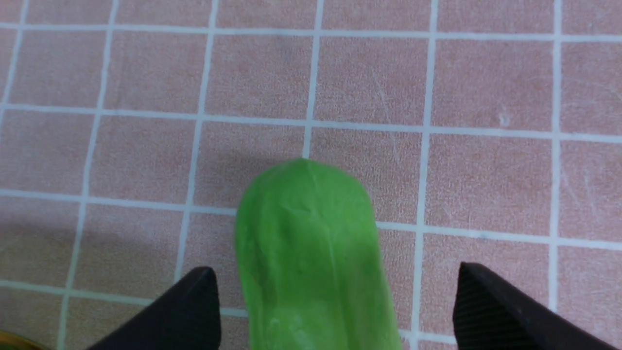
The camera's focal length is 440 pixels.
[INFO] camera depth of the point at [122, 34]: 217 mm
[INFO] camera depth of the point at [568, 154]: 180 mm
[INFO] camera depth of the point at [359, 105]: 195 mm
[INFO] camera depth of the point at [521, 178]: 182 mm
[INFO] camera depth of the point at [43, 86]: 220 mm
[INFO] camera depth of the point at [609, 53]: 185 mm
